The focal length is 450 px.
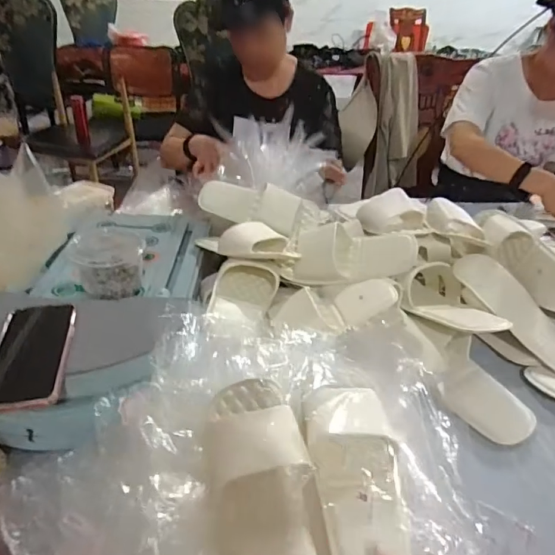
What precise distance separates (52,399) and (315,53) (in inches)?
103.76

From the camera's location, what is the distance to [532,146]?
3.746ft

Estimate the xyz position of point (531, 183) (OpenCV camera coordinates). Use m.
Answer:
(0.546, -0.202, 0.979)

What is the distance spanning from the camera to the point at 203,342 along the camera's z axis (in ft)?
1.696

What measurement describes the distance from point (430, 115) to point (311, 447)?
130.1cm

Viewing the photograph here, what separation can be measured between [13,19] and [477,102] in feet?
7.319

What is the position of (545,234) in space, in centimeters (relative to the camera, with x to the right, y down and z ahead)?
(50.3, -8.0, 85.5)

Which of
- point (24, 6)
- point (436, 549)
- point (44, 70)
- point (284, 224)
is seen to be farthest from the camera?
point (44, 70)

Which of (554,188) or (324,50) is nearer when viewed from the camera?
(554,188)

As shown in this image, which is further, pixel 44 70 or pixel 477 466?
pixel 44 70

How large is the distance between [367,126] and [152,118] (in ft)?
4.608

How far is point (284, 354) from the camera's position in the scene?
545mm

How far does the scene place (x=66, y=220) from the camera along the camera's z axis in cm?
77.6

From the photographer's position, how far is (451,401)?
629mm

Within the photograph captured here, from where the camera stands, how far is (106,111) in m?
2.203

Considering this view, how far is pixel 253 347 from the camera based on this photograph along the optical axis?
0.550 meters

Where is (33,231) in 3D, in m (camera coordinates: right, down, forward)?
(-0.402, -0.076, 0.734)

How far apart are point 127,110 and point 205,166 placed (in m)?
1.260

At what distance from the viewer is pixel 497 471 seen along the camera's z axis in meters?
0.531

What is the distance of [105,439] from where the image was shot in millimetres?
508

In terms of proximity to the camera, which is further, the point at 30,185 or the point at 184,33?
the point at 184,33

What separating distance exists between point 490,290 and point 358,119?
924mm

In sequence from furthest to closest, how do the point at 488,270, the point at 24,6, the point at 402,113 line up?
the point at 24,6, the point at 402,113, the point at 488,270
